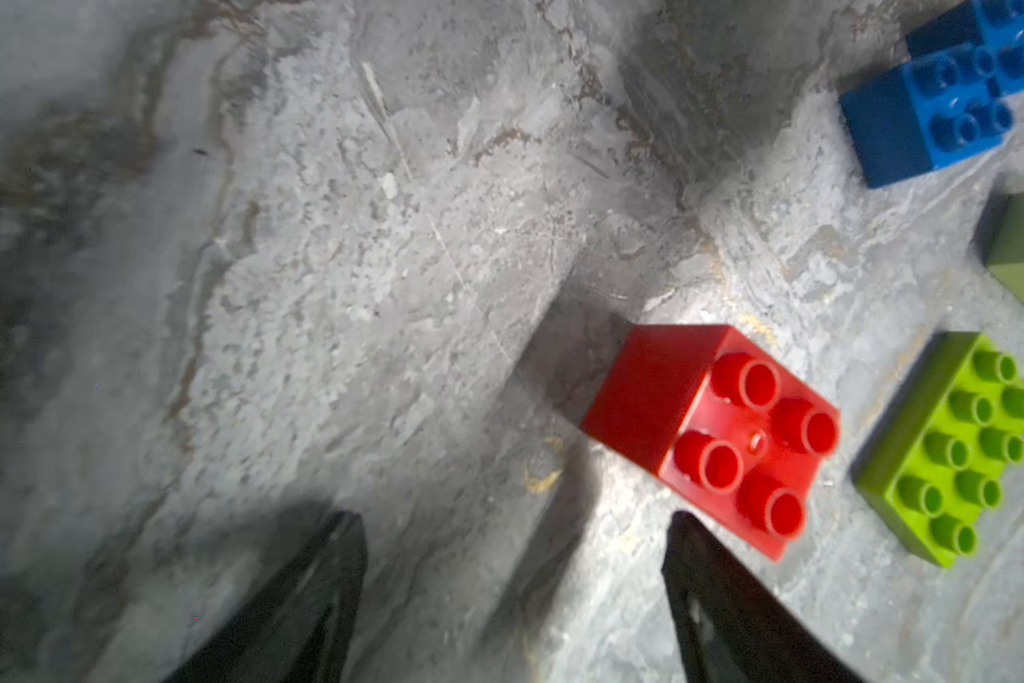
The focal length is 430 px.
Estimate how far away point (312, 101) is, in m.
0.11
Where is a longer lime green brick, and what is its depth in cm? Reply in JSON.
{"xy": [948, 448], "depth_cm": 12.7}
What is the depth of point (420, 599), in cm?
10.3
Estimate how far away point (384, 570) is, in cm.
10.2
